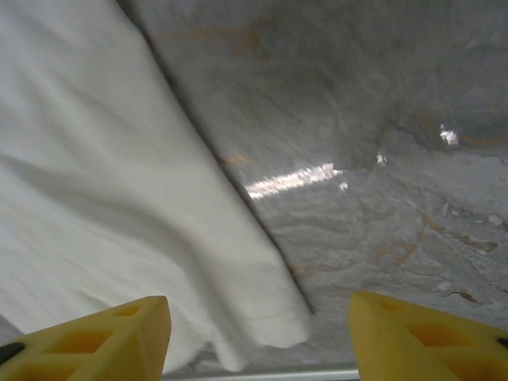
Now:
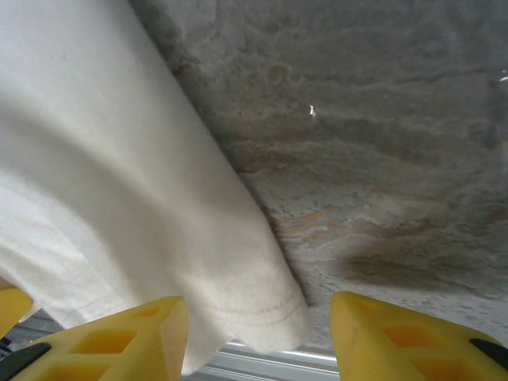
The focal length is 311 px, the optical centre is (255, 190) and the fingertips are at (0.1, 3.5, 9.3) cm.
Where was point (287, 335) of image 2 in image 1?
[289, 335]
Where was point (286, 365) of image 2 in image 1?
out of view
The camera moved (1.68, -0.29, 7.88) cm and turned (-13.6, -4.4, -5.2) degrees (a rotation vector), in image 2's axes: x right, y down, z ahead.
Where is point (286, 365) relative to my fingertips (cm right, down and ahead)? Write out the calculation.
Match in image 1: out of view, so can't triangulate
Depth ≈ 15.8 cm
Right of the camera = (x - centre x) × depth / focal length = (286 - 255) × 15.8 / 311 = 1.6 cm
Down from the camera = (y - centre y) × depth / focal length = (365 - 190) × 15.8 / 311 = 8.9 cm
From the fingertips = (right, down, depth) - fingertips = (1.6, 8.9, 15.8) - (0.1, 3.5, 9.3) = (1.5, 5.4, 6.5) cm
Between the fingers? no
